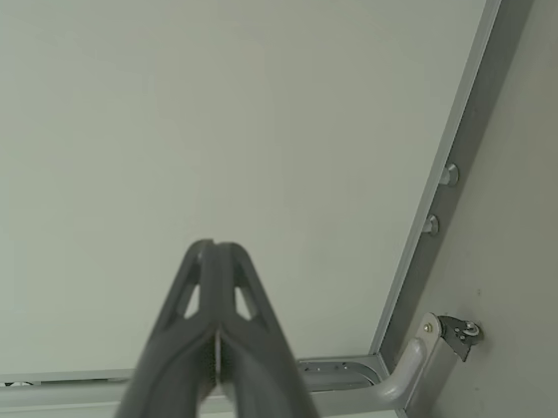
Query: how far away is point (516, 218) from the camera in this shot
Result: 735 mm.
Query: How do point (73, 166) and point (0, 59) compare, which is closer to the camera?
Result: Going with point (0, 59).
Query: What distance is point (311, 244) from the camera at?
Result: Looks like 826 mm.
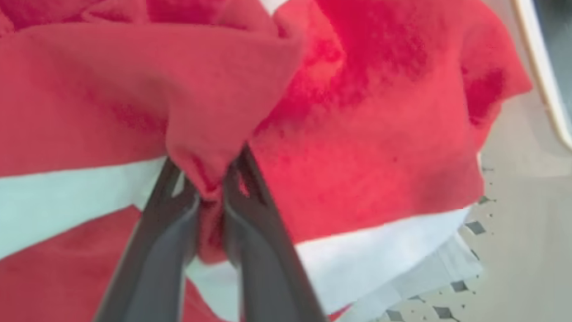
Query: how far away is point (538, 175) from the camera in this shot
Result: 177 mm.
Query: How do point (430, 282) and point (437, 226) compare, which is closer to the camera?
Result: Going with point (437, 226).
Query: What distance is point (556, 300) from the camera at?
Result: Looks like 178 mm.
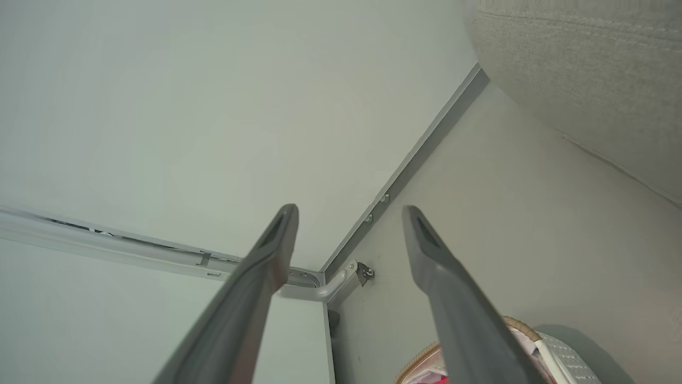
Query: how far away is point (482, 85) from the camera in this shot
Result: 685 mm.
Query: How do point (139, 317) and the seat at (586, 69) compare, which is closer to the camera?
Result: Going with the seat at (586, 69).
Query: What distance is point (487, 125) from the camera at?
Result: Looks like 632 mm.
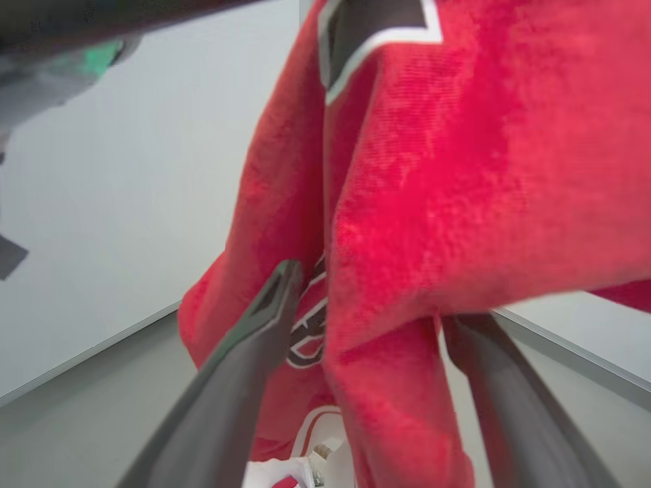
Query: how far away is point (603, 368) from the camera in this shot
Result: 578 mm.
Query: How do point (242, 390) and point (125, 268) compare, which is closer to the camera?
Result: Going with point (242, 390).
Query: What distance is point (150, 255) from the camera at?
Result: Looks like 590 mm.
